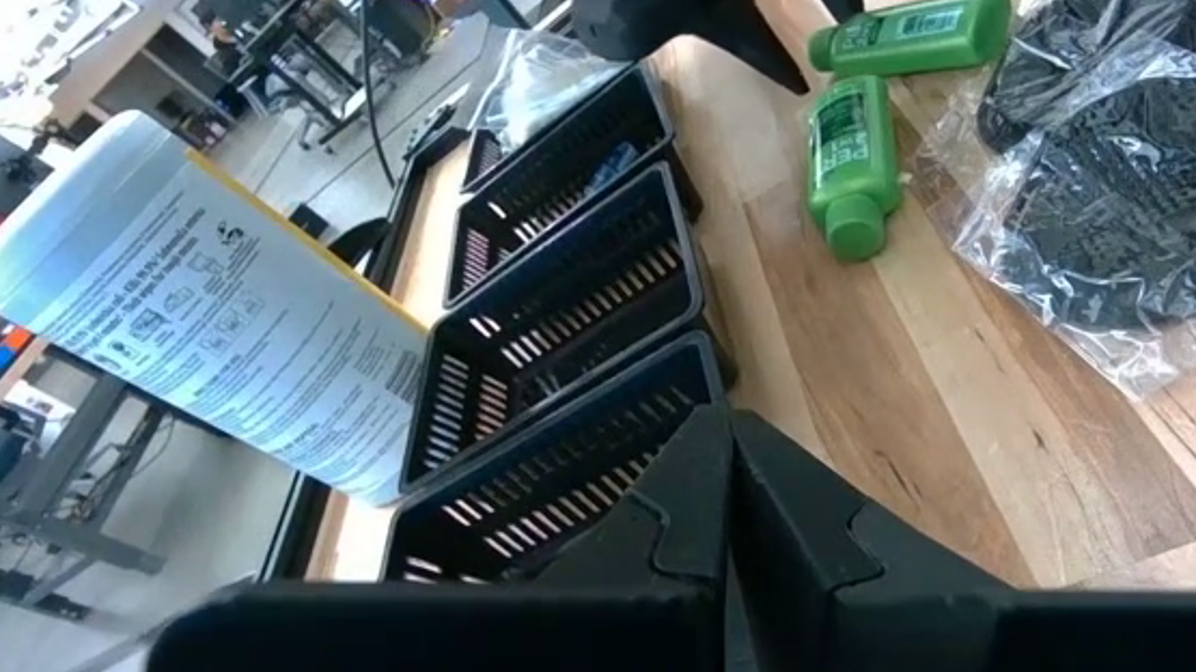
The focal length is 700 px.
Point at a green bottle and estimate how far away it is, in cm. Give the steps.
Pixel: (947, 33)
Opposite edges: (812, 61), (1008, 21)
Apparent size = sqrt((1008 - 812)^2 + (61 - 21)^2) = 200 px
Real size ≈ 9.4 cm
Depth = focal length * real size / apparent size = 700 * 9.4 / 200 = 32.9 cm
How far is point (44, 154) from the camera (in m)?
3.41
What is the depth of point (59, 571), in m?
2.99
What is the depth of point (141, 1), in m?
4.50
